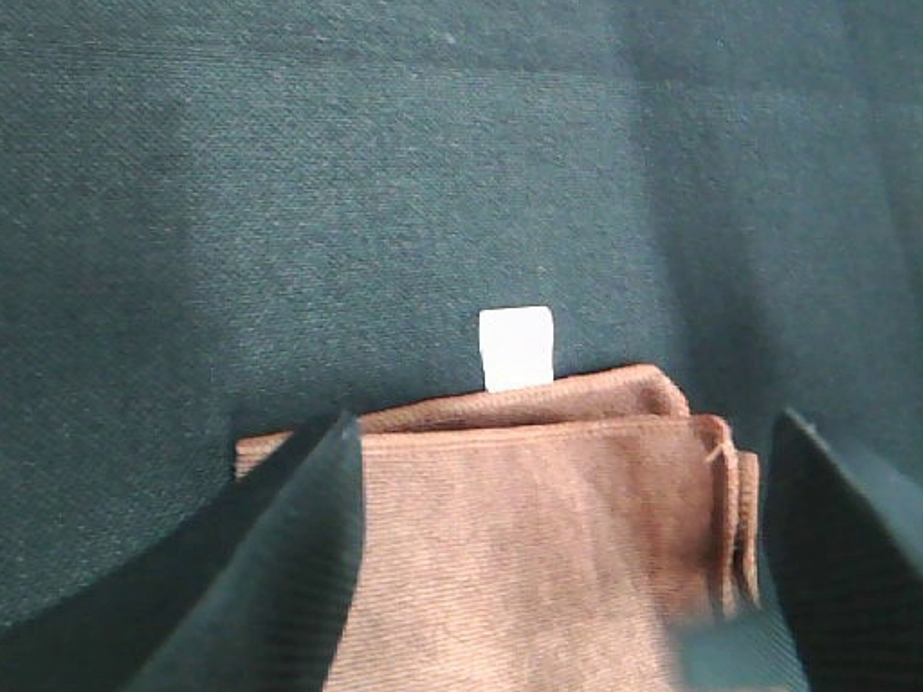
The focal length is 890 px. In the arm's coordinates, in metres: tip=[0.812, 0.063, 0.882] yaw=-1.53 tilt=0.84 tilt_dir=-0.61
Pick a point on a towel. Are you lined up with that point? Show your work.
Towel: at (532, 518)
Spot straight below the gripper: (239, 480)
Error right in the image ≈ 0.091 m
Error up in the image ≈ -0.011 m
Image right, in the arm's axes = (cos(yaw), sin(yaw)) = (cos(-1.53), sin(-1.53)) = (0.041, -0.999)
Image up, in the arm's axes = (-sin(yaw), cos(yaw)) = (0.999, 0.041)
Move = error right × image right + error up × image up = 0.091 × (0.041, -0.999) + (-0.011) × (0.999, 0.041) = (-0.007, -0.091) m
Target = tip + move = (0.812, 0.063) + (-0.007, -0.091) = (0.805, -0.028) m
Length of the move = √((-0.007)² + (-0.091)²) = 0.091 m
Lined up (within 0.02 m)? 0.091 ≥ 0.02, so no
